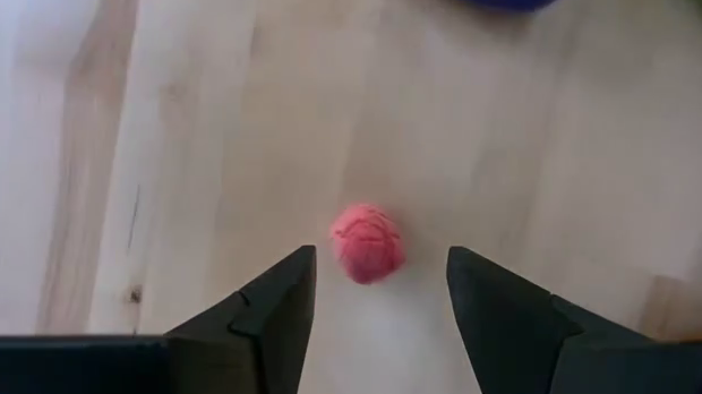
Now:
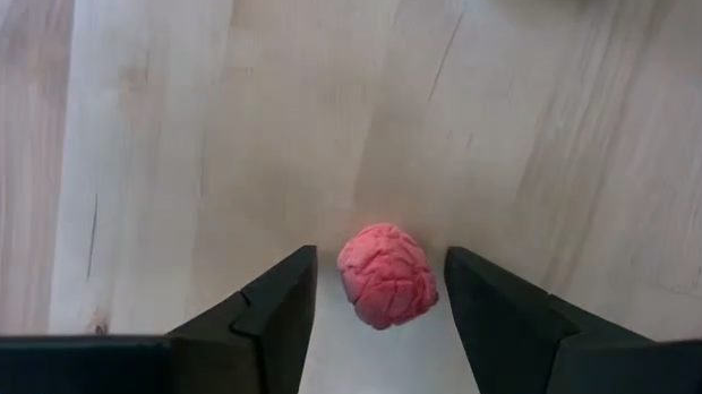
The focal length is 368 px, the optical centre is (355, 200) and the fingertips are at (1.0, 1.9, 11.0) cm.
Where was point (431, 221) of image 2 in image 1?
[402, 203]
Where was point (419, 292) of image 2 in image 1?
[389, 252]
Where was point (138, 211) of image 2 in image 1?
[172, 198]
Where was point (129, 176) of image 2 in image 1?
[166, 169]
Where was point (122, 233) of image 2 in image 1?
[158, 218]
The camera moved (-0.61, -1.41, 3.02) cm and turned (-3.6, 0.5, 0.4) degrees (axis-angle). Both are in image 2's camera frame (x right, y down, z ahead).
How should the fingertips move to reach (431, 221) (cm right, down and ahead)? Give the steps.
Match in image 1: (402, 203)
Lens distortion: small
Without the rotation = (402, 203) rotated by (3.6, -0.5, -0.4) degrees = (399, 180)
Disparity in y = 180 - 221 = -41 px
Pixels from centre = 180 - 200 = -20 px
Depth = (focal length * move down - pixels from centre * move ahead) / disparity = (368 * (-1.41) - (-20) * 3.02) / (-41) = (-518.88 - (-60.4)) / (-41) = -458.48 / (-41) = 11.2 cm
Right of the camera = (x - centre x) * depth / focal length = (431 - 355) * 11.2 / 368 = 2.3 cm
Down from the camera = (y - centre y) * depth / focal length = (221 - 200) * 11.2 / 368 = 0.6 cm
Offset = (right, down, depth) - fingertips = (2.3, 0.6, 11.2) - (1.0, 1.9, 11.0) = (1.3, -1.3, 0.2) cm
Would closing now pinch that exact spot? maybe
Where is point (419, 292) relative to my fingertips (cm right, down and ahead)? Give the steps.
Match in image 1: (389, 252)
Lens distortion: small
Without the rotation = (389, 252) rotated by (3.6, -0.5, -0.4) degrees = (386, 228)
Disparity in y = 228 - 292 = -64 px
Pixels from centre = 228 - 200 = 28 px
Depth = (focal length * move down - pixels from centre * move ahead) / disparity = (368 * (-1.41) - 28 * 3.02) / (-64) = (-518.88 - 84.56) / (-64) = -603.44 / (-64) = 9.4 cm
Right of the camera = (x - centre x) * depth / focal length = (419 - 355) * 9.4 / 368 = 1.6 cm
Down from the camera = (y - centre y) * depth / focal length = (292 - 200) * 9.4 / 368 = 2.4 cm
Offset = (right, down, depth) - fingertips = (1.6, 2.4, 9.4) - (1.0, 1.9, 11.0) = (0.6, 0.5, -1.6) cm
Would closing now pinch that exact spot? yes
